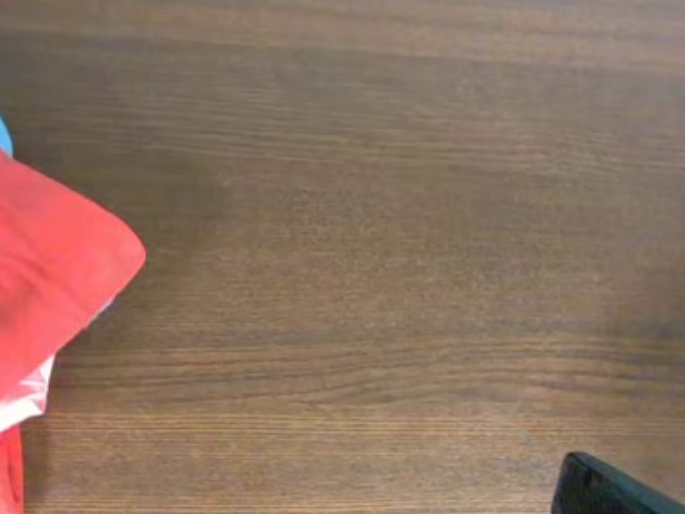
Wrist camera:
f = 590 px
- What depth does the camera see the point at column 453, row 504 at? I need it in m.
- The point at column 453, row 504 appears at a camera distance of 0.333 m.
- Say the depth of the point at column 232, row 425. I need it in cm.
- From the lens, the point at column 232, row 425 is about 32.5 cm away.
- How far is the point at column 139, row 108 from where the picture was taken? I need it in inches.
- In this image, the depth of the point at column 139, row 108 is roughly 15.9 in.
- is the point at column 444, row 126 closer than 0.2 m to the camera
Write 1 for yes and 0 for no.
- 0
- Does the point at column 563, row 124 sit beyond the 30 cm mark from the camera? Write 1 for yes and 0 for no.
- 1
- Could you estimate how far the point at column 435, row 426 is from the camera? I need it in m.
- Seen from the camera, the point at column 435, row 426 lies at a depth of 0.351 m.
